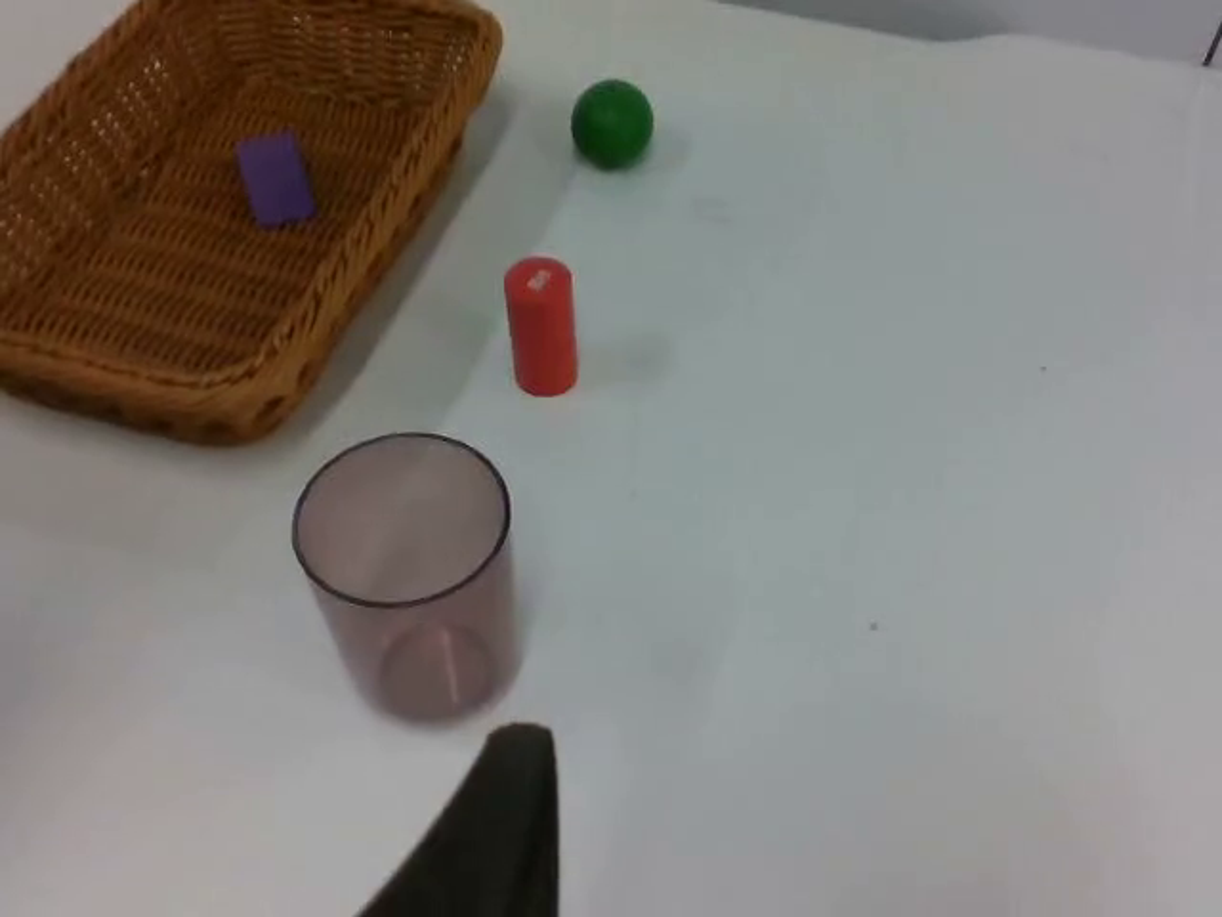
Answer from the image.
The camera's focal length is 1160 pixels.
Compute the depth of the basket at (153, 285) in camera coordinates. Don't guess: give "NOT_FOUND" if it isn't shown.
568 millimeters

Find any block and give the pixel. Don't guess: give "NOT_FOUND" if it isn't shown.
(279, 180)

